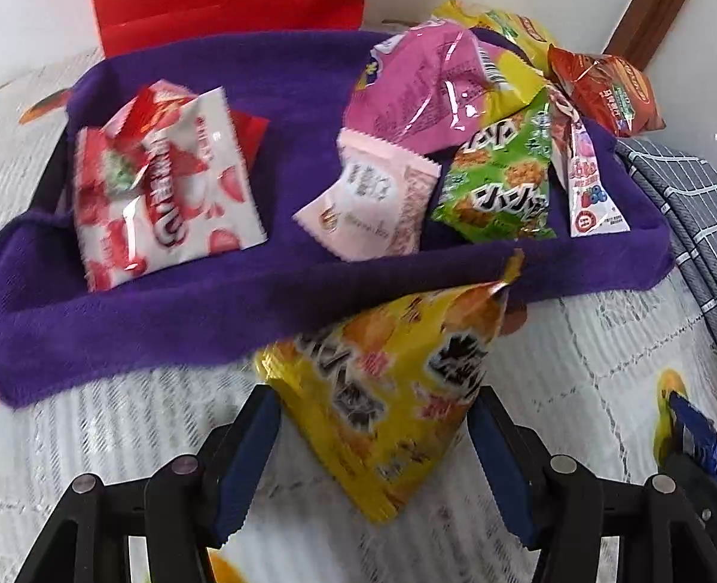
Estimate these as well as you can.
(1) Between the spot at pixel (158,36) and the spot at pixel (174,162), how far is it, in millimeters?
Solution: 195 mm
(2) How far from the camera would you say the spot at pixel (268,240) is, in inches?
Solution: 5.9 in
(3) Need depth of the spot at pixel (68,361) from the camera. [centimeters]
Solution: 9.6 cm
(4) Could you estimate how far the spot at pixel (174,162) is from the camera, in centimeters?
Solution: 12.2 cm
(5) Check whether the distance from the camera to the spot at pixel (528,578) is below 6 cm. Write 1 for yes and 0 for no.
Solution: 0
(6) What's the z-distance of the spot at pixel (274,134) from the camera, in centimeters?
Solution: 18.8 cm
